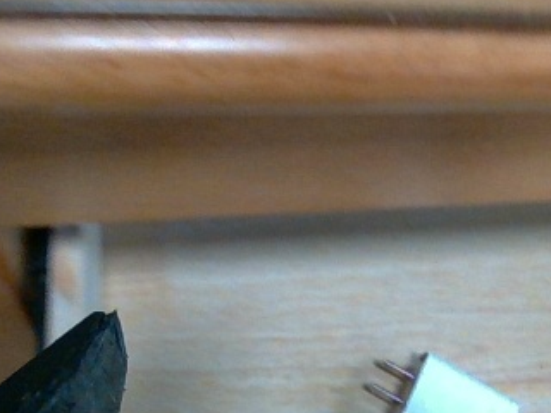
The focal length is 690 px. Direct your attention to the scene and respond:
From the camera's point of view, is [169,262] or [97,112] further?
[169,262]

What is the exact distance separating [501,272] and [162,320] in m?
0.174

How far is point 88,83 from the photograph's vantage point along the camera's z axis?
0.137 meters

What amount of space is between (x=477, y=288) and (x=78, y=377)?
0.290 m

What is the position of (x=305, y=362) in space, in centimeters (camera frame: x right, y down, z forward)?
(1.4, 7.2, 32.0)

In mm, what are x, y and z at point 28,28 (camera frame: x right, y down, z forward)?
(-46, -34, 133)

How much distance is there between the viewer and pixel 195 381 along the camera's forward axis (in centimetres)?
30.9

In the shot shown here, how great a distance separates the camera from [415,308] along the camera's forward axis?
33.8cm

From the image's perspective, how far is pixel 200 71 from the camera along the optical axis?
13.9 centimetres

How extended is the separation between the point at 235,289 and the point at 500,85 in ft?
0.669

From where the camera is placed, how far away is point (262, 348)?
0.320 meters

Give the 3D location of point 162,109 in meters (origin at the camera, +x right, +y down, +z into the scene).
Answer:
(-0.023, -0.020, 0.144)

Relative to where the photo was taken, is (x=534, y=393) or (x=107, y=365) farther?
(x=534, y=393)

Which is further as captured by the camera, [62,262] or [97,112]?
[62,262]

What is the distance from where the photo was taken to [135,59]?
0.448 ft

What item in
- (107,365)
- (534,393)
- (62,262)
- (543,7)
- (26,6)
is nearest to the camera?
(107,365)

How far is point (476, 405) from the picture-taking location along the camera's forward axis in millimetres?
298

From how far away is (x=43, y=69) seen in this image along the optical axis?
0.440 feet

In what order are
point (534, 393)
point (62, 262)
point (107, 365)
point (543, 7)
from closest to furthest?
point (107, 365), point (543, 7), point (62, 262), point (534, 393)

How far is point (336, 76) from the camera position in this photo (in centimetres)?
14.6

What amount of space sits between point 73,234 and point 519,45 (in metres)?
0.165

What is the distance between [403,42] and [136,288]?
210 millimetres

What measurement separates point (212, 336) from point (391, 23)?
0.205m
